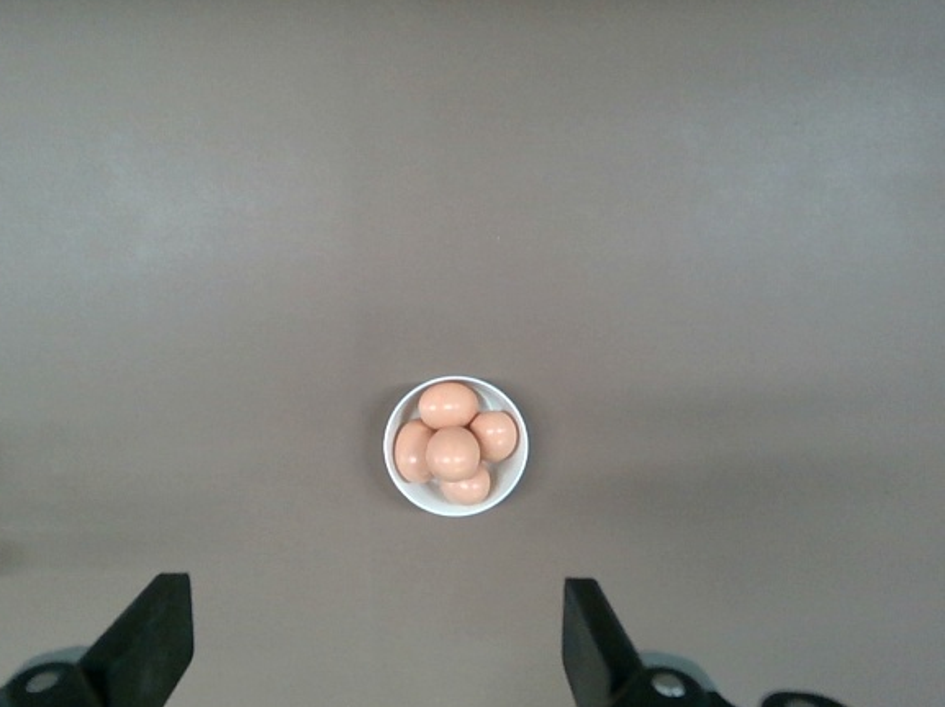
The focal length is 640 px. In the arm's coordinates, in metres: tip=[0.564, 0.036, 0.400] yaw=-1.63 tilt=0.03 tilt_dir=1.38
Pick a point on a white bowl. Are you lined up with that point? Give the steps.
White bowl: pixel (506, 472)
Where the gripper would land: (421, 383)
Error right in the image ≈ 0.071 m
Error up in the image ≈ -0.076 m
Image right, in the arm's axes = (cos(yaw), sin(yaw)) = (cos(-1.63), sin(-1.63)) = (-0.059, -0.998)
Image up, in the arm's axes = (-sin(yaw), cos(yaw)) = (0.998, -0.059)
Move = error right × image right + error up × image up = 0.071 × (-0.059, -0.998) + (-0.076) × (0.998, -0.059) = (-0.080, -0.066) m
New position = tip + move = (0.564, 0.036) + (-0.080, -0.066) = (0.484, -0.030) m
Distance to move = √((-0.080)² + (-0.066)²) = 0.104 m
Lined up (within 0.02 m)? 0.104 ≥ 0.02, so no
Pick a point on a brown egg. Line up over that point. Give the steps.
Brown egg: pixel (447, 403)
Where the gripper would land: (421, 383)
Error right in the image ≈ 0.022 m
Error up in the image ≈ -0.016 m
Image right, in the arm's axes = (cos(yaw), sin(yaw)) = (cos(-1.63), sin(-1.63)) = (-0.059, -0.998)
Image up, in the arm's axes = (-sin(yaw), cos(yaw)) = (0.998, -0.059)
Move = error right × image right + error up × image up = 0.022 × (-0.059, -0.998) + (-0.016) × (0.998, -0.059) = (-0.017, -0.021) m
New position = tip + move = (0.564, 0.036) + (-0.017, -0.021) = (0.547, 0.015) m
Distance to move = √((-0.017)² + (-0.021)²) = 0.027 m
Lined up already (within 0.02 m)? 0.027 ≥ 0.02, so no
